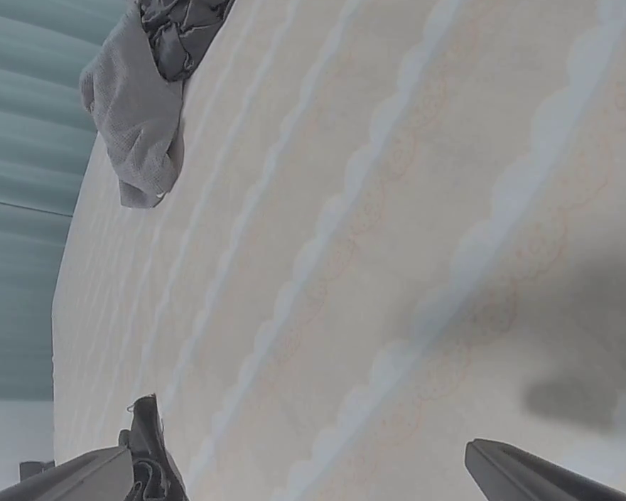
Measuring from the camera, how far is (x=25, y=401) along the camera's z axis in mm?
2052

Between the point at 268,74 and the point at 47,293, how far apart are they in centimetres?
204.7

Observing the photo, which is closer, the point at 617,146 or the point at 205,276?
the point at 617,146

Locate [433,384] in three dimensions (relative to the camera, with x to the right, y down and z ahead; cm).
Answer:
(4.6, 5.0, 13.2)

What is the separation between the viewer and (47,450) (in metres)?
1.908

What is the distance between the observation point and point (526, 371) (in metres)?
0.108

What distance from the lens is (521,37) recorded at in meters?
0.126

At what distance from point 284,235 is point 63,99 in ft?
5.073

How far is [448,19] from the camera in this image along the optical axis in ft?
0.501

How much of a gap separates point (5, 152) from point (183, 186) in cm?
148.3

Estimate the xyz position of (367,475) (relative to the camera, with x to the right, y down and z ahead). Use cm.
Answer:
(2.5, 9.7, 14.3)

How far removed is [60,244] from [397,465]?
194.8 centimetres

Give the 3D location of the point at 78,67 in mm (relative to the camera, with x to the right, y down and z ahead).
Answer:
(-906, -732, 1202)

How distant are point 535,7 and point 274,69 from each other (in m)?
0.187

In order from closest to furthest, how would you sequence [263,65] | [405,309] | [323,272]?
[405,309], [323,272], [263,65]

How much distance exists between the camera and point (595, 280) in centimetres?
9.7

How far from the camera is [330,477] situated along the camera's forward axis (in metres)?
0.158

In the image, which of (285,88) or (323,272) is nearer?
(323,272)

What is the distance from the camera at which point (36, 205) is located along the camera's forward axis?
1427 mm

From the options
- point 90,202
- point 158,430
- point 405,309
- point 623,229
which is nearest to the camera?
point 623,229

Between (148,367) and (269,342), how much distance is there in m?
0.216

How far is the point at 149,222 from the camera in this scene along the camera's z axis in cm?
42.2

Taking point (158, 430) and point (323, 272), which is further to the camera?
point (158, 430)
